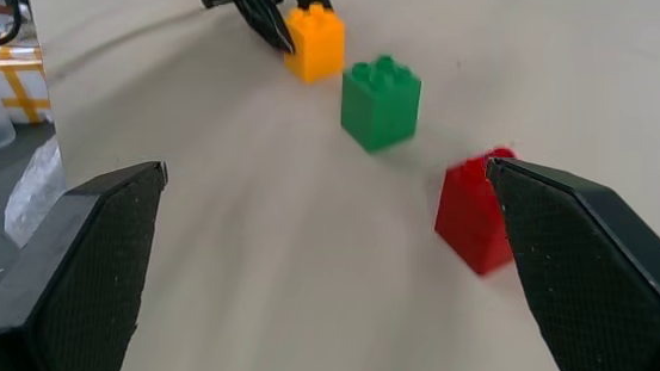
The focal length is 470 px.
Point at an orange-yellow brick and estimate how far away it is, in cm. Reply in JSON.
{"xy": [318, 31], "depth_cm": 30.0}
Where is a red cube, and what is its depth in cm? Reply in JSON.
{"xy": [469, 221], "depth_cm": 18.9}
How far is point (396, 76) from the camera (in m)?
0.25
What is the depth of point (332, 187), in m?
0.24
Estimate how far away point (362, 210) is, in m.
0.23
